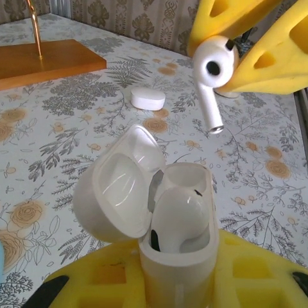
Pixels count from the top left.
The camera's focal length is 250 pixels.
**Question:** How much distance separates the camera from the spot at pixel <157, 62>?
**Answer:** In this image, the depth of the spot at pixel <157, 62> is roughly 23.4 in.

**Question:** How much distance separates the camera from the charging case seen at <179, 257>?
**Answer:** In this image, the depth of the charging case seen at <179, 257> is roughly 2.3 in.

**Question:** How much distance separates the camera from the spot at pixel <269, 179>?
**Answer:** In this image, the depth of the spot at pixel <269, 179> is roughly 13.6 in.

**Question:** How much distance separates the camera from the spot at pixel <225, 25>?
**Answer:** In this image, the depth of the spot at pixel <225, 25> is roughly 3.0 in.

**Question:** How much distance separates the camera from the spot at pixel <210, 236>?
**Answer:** In this image, the depth of the spot at pixel <210, 236> is roughly 2.5 in.

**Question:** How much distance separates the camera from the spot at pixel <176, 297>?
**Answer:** In this image, the depth of the spot at pixel <176, 297> is roughly 2.4 in.

